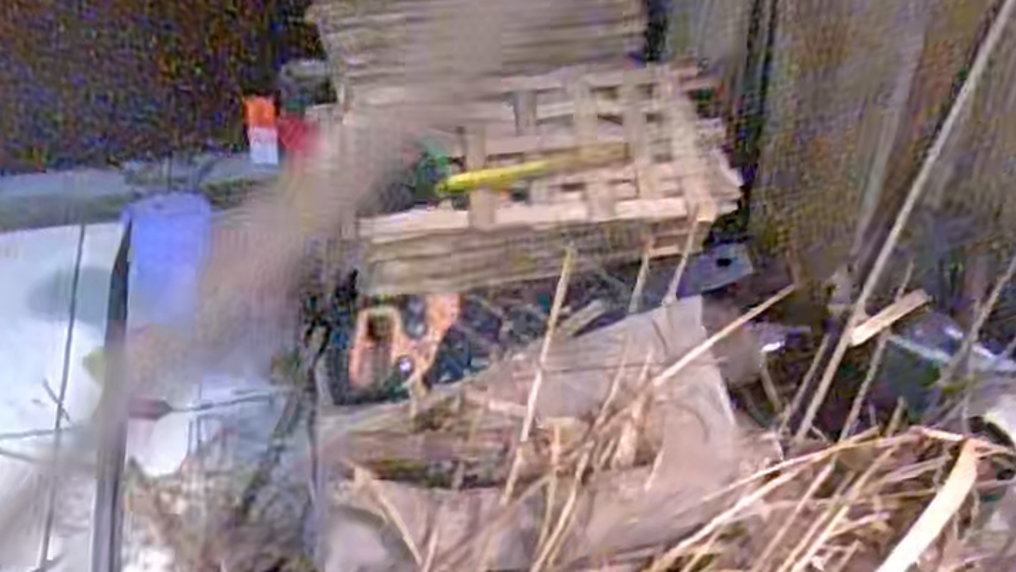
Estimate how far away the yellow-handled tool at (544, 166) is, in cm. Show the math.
Edges: (435, 191), (628, 152)
Real size across the line of sight ≈ 21.0 cm
Size in pixels = √((628 - 435)² + (191 - 152)²) = 197 px
Focal length ≈ 1020 px
Distance from the camera = focal length · real size / size in pixels = 1020 · 21.0 / 197 = 108.7 cm
